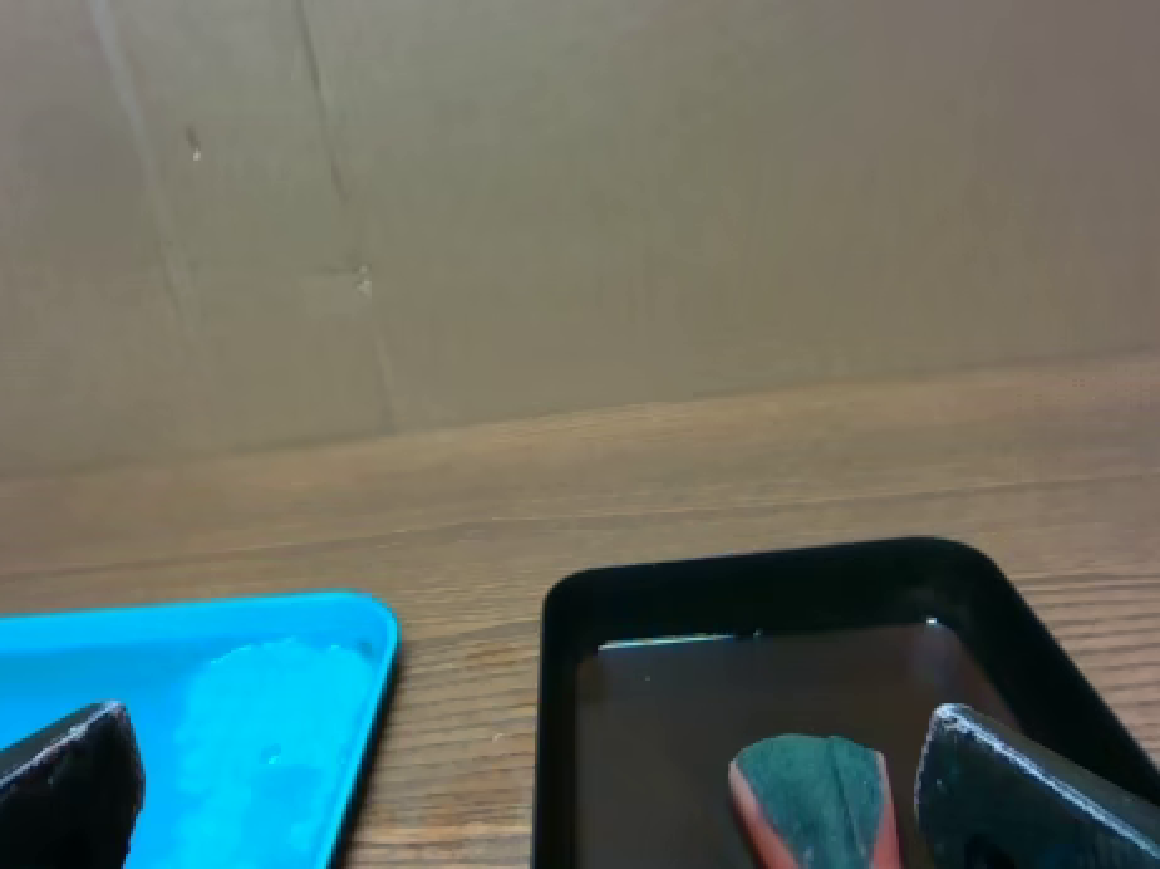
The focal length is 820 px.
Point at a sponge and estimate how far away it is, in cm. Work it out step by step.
Location: (809, 782)
Edges: (749, 832), (893, 812)
Span in pixels = sqrt((893 - 749)^2 + (832 - 812)^2) = 145 px
Physical span: about 4.5 cm
Distance = focal length * physical span / span in pixels = 820 * 4.5 / 145 = 25.4 cm
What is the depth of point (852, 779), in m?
0.26
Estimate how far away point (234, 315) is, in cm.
62.4
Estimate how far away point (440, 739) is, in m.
0.34
